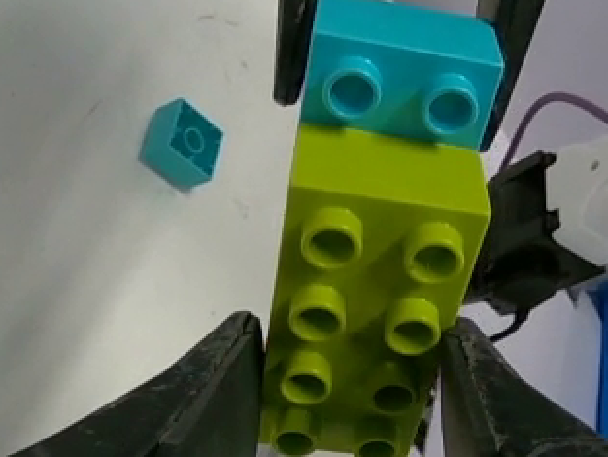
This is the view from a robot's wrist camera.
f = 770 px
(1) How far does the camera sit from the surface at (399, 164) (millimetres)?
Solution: 123 mm
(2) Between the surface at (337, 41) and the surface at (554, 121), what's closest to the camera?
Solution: the surface at (337, 41)
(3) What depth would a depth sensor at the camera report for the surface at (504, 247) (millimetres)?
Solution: 479 mm
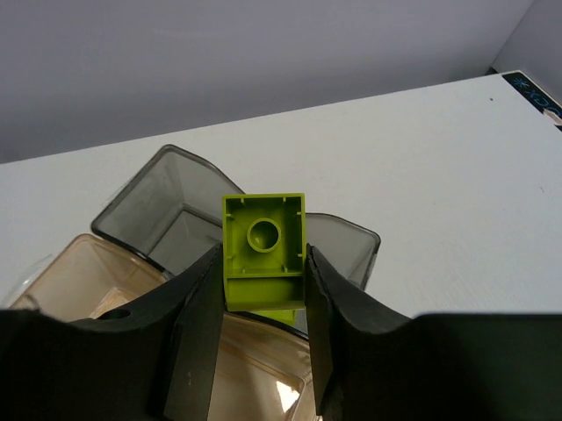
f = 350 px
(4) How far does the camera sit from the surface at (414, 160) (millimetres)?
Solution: 346 mm
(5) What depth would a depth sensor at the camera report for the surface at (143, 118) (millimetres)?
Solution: 353 mm
